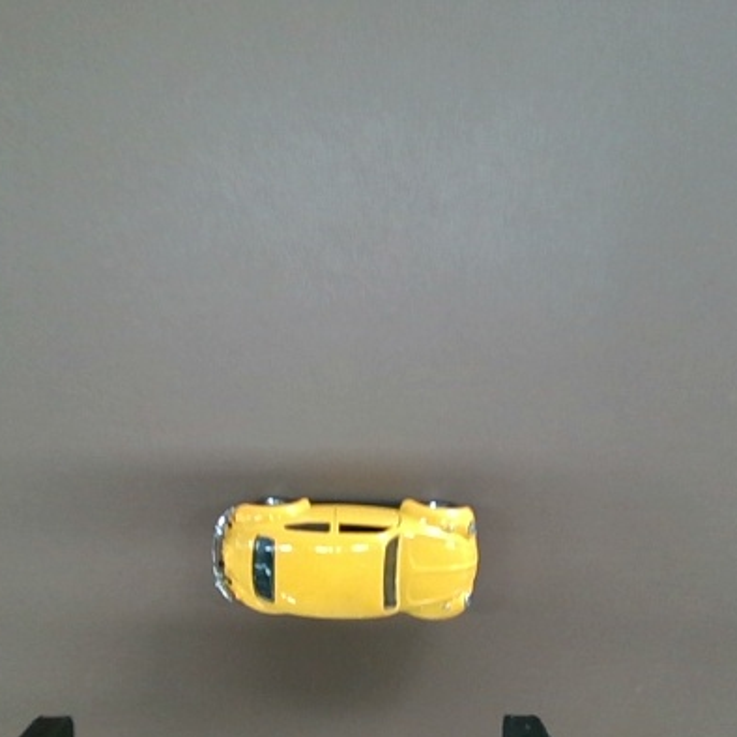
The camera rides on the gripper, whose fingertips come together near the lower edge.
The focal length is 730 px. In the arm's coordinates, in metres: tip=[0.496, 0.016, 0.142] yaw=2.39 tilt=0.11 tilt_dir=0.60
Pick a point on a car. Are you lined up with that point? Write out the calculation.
Car: at (345, 558)
Where the gripper would land: (316, 560)
Offset right in the picture: about 0.011 m
Offset up in the picture: about 0.000 m
Picture right, in the arm's axes = (cos(yaw), sin(yaw)) = (cos(2.39), sin(2.39)) = (-0.731, 0.683)
Picture up, in the arm's axes = (-sin(yaw), cos(yaw)) = (-0.683, -0.731)
Move = offset right * picture right + offset up * picture up = 0.011 * (-0.731, 0.683) + 0.000 * (-0.683, -0.731) = (-0.008, 0.008) m
New position = tip + move = (0.496, 0.016) + (-0.008, 0.008) = (0.488, 0.024) m
Distance to move = sqrt((-0.008)^2 + 0.008^2) = 0.011 m
Lined up (within 0.02 m)? 0.011 < 0.02, so yes
